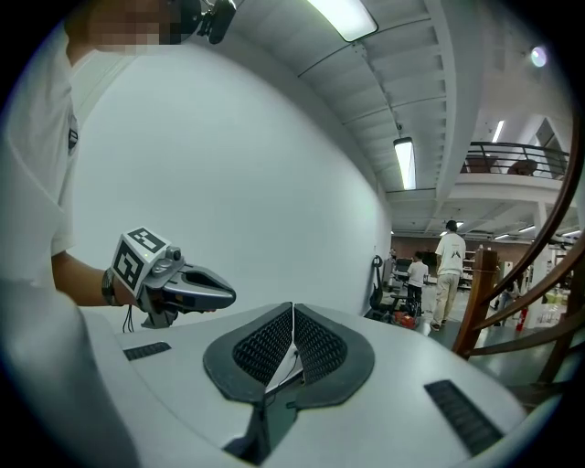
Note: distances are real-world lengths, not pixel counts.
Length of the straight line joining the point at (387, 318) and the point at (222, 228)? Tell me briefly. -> 2.18 m or so.
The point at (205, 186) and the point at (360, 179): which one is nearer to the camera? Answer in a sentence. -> The point at (205, 186) is in front.
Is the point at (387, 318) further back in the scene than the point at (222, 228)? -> Yep.
